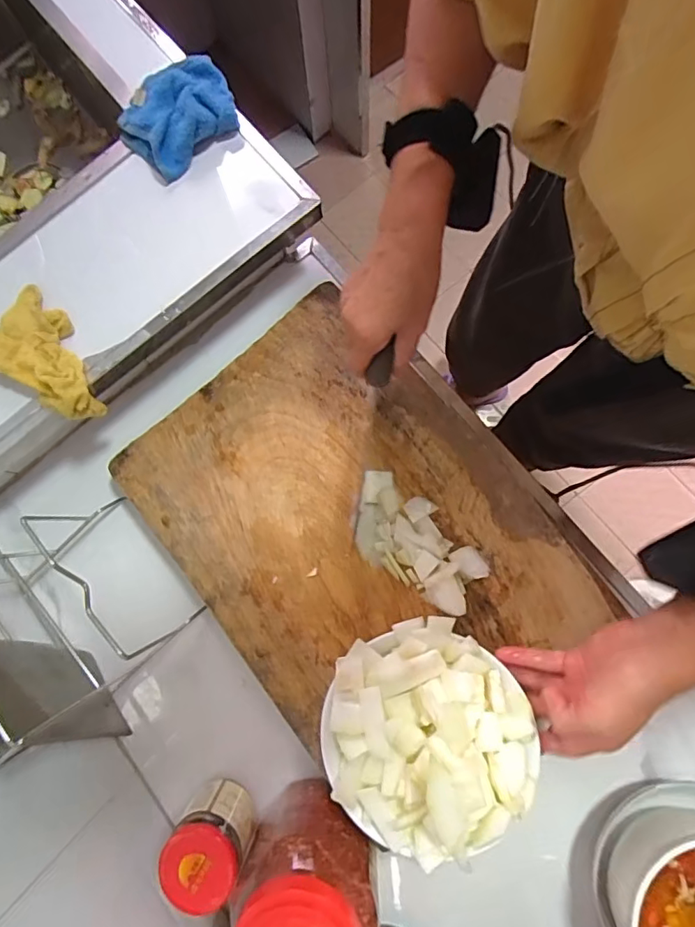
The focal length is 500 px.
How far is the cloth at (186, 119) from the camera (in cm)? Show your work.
Edges: (129, 149), (223, 75)
Physical size ≈ 12.2 cm
Apparent size = √((223 - 129)² + (149 - 75)²) = 120 px
Depth = focal length × physical size / apparent size = 500 × 12.2 / 120 = 50.8 cm
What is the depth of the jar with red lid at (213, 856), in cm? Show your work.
Edges: (236, 781), (179, 913)
Physical size ≈ 12.8 cm
Apparent size = √((236 - 179)² + (913 - 781)²) = 144 px
Depth = focal length × physical size / apparent size = 500 × 12.8 / 144 = 44.4 cm
